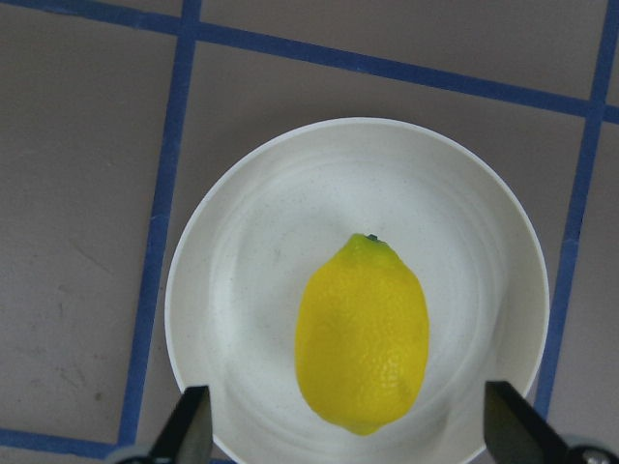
If the gripper moves 5 inches in the direction it points, is it still short of the bowl @ x=390, y=179, or not?
Answer:
No
Which side would I find the bowl @ x=390, y=179 on relative to my fingers, left or right?
Answer:
Right
How far up or down in the gripper frame must the TCP shift to be aligned with the bowl @ x=390, y=179, in inches? A rough figure will do.
Answer:
Up by 3 inches
